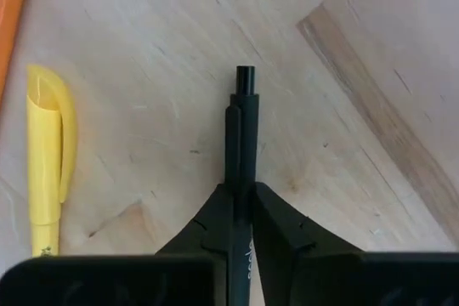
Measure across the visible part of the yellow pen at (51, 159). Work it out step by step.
Physical size ~ 1.6 cm
Opposite edges: (27, 160), (76, 159)
Size in pixels = sqrt((76 - 27)**2 + (160 - 159)**2) = 49 px
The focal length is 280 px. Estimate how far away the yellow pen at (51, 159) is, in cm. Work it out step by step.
Distance = focal length * physical size / size in pixels = 280 * 1.6 / 49 = 9.1 cm
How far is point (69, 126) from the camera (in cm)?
8.9
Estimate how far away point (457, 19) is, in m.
0.07
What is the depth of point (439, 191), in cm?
8.7
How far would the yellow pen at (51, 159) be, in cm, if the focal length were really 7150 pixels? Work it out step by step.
Distance = focal length * physical size / size in pixels = 7150 * 1.6 / 49 = 233.5 cm
